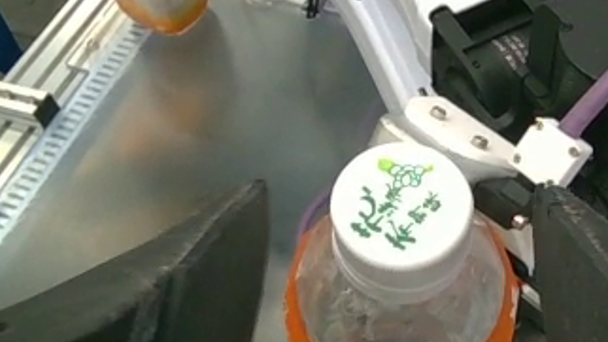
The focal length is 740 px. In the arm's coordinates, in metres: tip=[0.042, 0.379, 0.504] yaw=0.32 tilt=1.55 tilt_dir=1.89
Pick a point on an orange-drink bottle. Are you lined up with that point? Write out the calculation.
Orange-drink bottle: at (401, 290)
Spot straight below the gripper: (396, 198)
Gap right in the picture ≈ 0.001 m
Gap up in the picture ≈ -0.016 m
Picture right, in the arm's axes = (cos(yaw), sin(yaw)) = (cos(0.32), sin(0.32)) = (0.949, 0.315)
Picture up, in the arm's axes = (-sin(yaw), cos(yaw)) = (-0.315, 0.949)
Move = gap right × picture right + gap up × picture up = 0.001 × (0.949, 0.315) + (-0.016) × (-0.315, 0.949) = (0.006, -0.015) m
Goal = tip + move = (0.042, 0.379) + (0.006, -0.015) = (0.048, 0.364) m
Distance to move = √(0.006² + (-0.015)²) = 0.016 m
Lined up (within 0.02 m)? 0.016 < 0.02, so yes
